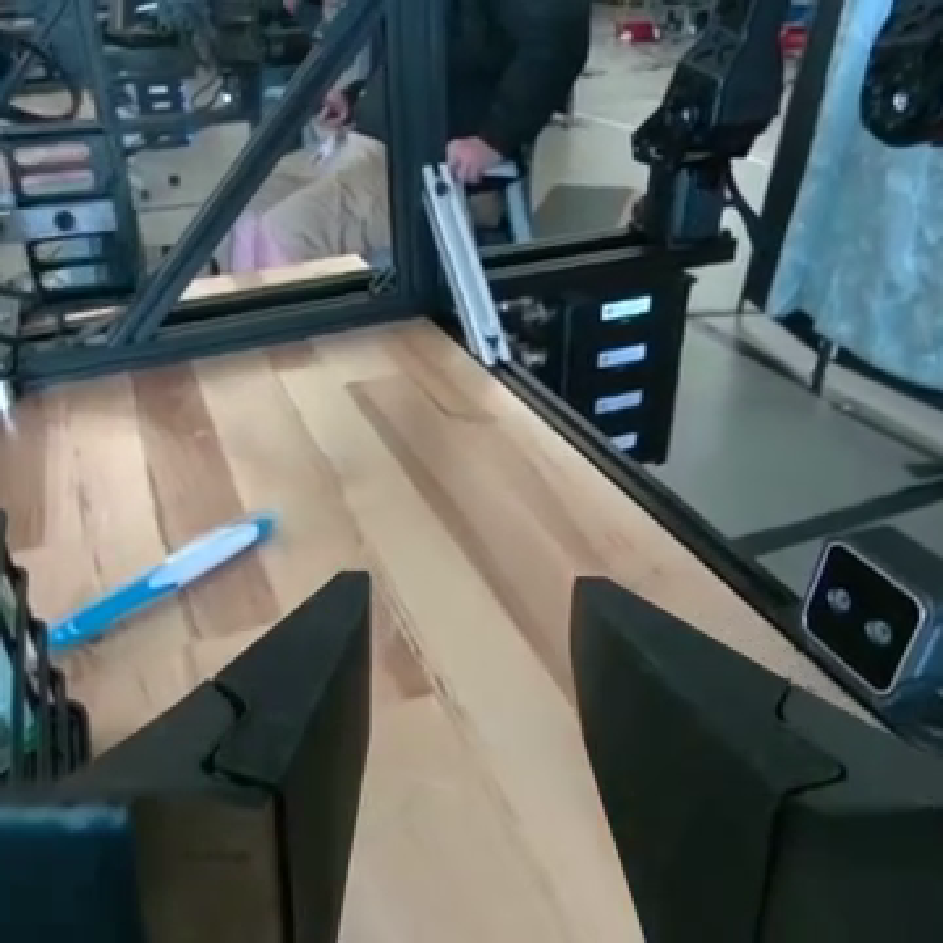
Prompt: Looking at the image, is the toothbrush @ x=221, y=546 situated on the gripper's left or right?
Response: Left.

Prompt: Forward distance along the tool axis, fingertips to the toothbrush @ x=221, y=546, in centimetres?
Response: 26.8 centimetres.

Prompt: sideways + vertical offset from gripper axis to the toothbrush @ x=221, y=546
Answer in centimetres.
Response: 9.2 centimetres to the left, 11.1 centimetres down.

